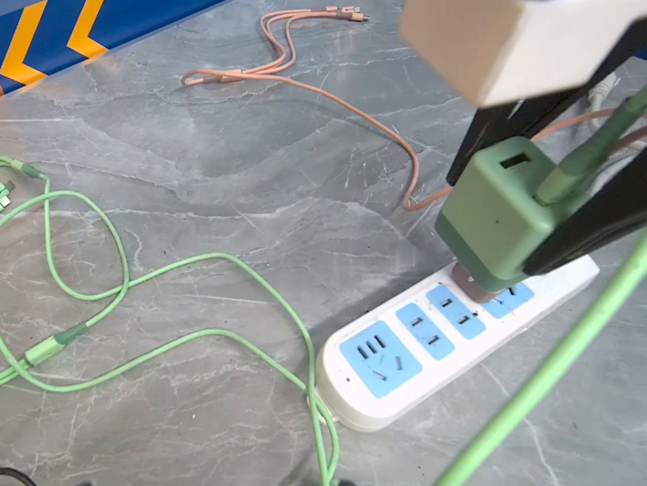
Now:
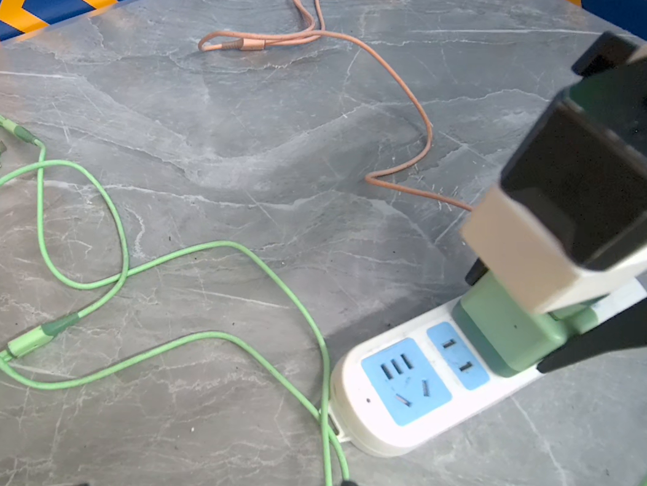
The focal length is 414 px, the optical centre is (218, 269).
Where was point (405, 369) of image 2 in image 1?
[378, 348]
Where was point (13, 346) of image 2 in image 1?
[30, 355]
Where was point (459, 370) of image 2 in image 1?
[428, 343]
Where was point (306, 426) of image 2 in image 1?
[296, 406]
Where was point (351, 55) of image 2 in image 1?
[321, 77]
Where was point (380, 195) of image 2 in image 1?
[353, 198]
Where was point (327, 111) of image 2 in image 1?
[301, 129]
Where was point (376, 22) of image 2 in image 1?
[342, 46]
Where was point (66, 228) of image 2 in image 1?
[72, 251]
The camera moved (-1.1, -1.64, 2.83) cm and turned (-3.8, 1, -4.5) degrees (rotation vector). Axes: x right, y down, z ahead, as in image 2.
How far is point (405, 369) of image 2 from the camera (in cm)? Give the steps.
Same point in image 1: (378, 348)
Lens distortion: small
Corrected for the turn = (378, 348) rotated by (3.8, -1, 4.5) degrees = (363, 331)
Parallax in x = 363 - 405 = -42 px
Pixels from centre = 363 - 218 = 145 px
Depth = (focal length * move right - pixels from centre * move ahead) / parallax = (414 * (-1.1) - 145 * 2.83) / (-42) = (-455.4 - 410.35) / (-42) = -865.75 / (-42) = 20.6 cm
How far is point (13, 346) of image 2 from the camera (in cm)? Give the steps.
Same point in image 1: (30, 355)
Lens distortion: small
Corrected for the turn = (30, 355) rotated by (3.8, -1, 4.5) degrees = (18, 312)
Parallax in y = 312 - 346 = -34 px
Pixels from centre = 312 - 269 = 43 px
Depth = (focal length * move down - pixels from centre * move ahead) / parallax = (414 * (-1.64) - 43 * 2.83) / (-34) = (-678.96 - 121.69) / (-34) = -800.65 / (-34) = 23.5 cm
